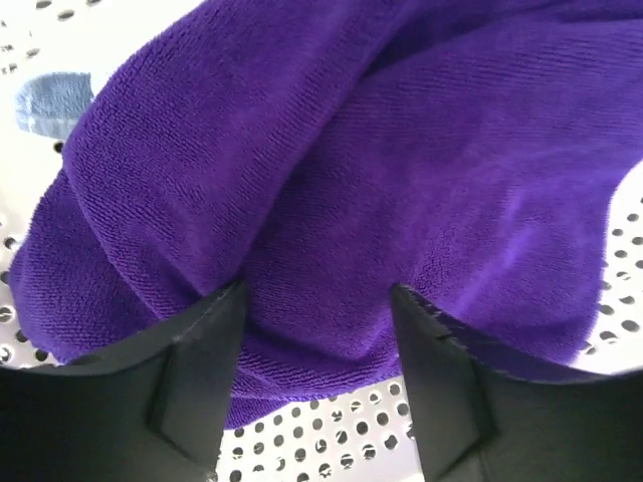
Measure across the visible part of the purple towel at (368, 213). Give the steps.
Actual size ≈ 22.9 cm
Endpoints: (35, 213), (606, 213)
Size in pixels = 606 − 35 = 571 px
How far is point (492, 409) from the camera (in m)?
0.058
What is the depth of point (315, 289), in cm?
14.1
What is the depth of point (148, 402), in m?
0.066
